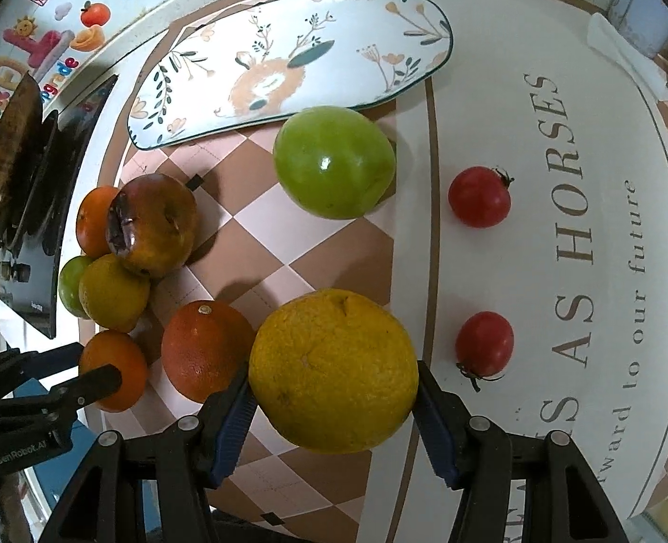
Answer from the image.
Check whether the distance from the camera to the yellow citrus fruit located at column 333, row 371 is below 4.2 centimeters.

No

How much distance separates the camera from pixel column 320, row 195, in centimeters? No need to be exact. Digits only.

12

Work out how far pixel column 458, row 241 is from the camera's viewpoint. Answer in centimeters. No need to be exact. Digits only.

15

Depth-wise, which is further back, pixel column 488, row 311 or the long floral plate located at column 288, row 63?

long floral plate located at column 288, row 63

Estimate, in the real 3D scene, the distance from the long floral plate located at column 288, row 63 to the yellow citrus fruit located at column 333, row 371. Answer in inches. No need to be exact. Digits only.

9

